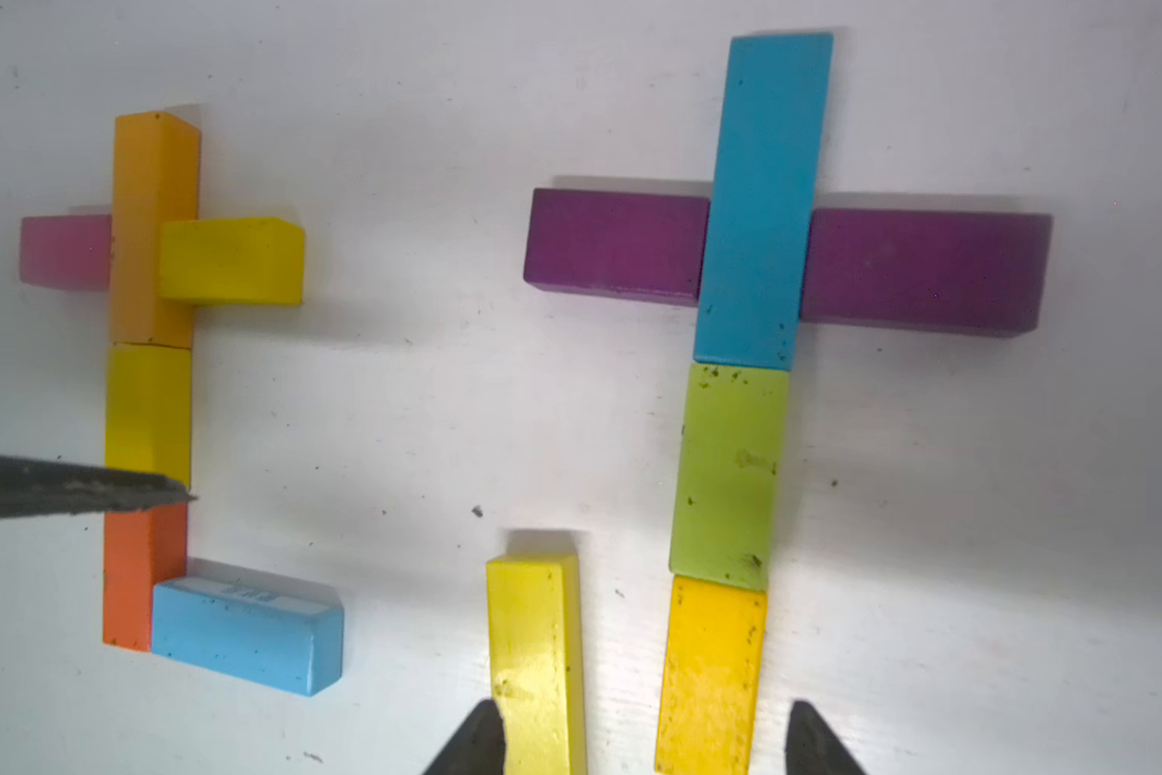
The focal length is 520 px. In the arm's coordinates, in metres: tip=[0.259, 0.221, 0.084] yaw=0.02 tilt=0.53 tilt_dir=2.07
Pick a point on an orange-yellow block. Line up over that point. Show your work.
Orange-yellow block: at (157, 143)
Going straight down, the gripper lands at: (691, 614)
Gap right in the picture ≈ -0.223 m
Gap up in the picture ≈ 0.162 m
Picture right, in the arm's axes = (cos(yaw), sin(yaw)) = (cos(0.02), sin(0.02)) = (1.000, 0.020)
Picture up, in the arm's axes = (-sin(yaw), cos(yaw)) = (-0.020, 1.000)
Move = gap right · picture right + gap up · picture up = -0.223 · (1.000, 0.020) + 0.162 · (-0.020, 1.000) = (-0.226, 0.158) m
Target = tip + move = (0.259, 0.221) + (-0.226, 0.158) = (0.033, 0.379) m
Distance to move = √((-0.226)² + 0.158²) = 0.276 m
Lined up to begin with (within 0.02 m)? 0.276 ≥ 0.02, so no
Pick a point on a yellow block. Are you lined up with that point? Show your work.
Yellow block: at (531, 584)
Going straight down, the gripper lands at: (691, 614)
Gap right in the picture ≈ -0.055 m
Gap up in the picture ≈ 0.004 m
Picture right, in the arm's axes = (cos(yaw), sin(yaw)) = (cos(0.02), sin(0.02)) = (1.000, 0.020)
Picture up, in the arm's axes = (-sin(yaw), cos(yaw)) = (-0.020, 1.000)
Move = gap right · picture right + gap up · picture up = -0.055 · (1.000, 0.020) + 0.004 · (-0.020, 1.000) = (-0.055, 0.003) m
Target = tip + move = (0.259, 0.221) + (-0.055, 0.003) = (0.204, 0.224) m
Distance to move = √((-0.055)² + 0.003²) = 0.055 m
Lined up (within 0.02 m)? 0.055 ≥ 0.02, so no
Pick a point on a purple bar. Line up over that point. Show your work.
Purple bar: at (617, 245)
Going straight down, the gripper lands at: (691, 614)
Gap right in the picture ≈ -0.024 m
Gap up in the picture ≈ 0.107 m
Picture right, in the arm's axes = (cos(yaw), sin(yaw)) = (cos(0.02), sin(0.02)) = (1.000, 0.020)
Picture up, in the arm's axes = (-sin(yaw), cos(yaw)) = (-0.020, 1.000)
Move = gap right · picture right + gap up · picture up = -0.024 · (1.000, 0.020) + 0.107 · (-0.020, 1.000) = (-0.026, 0.107) m
Target = tip + move = (0.259, 0.221) + (-0.026, 0.107) = (0.233, 0.328) m
Distance to move = √((-0.026)² + 0.107²) = 0.110 m
Lined up to begin with (within 0.02 m)? 0.110 ≥ 0.02, so no
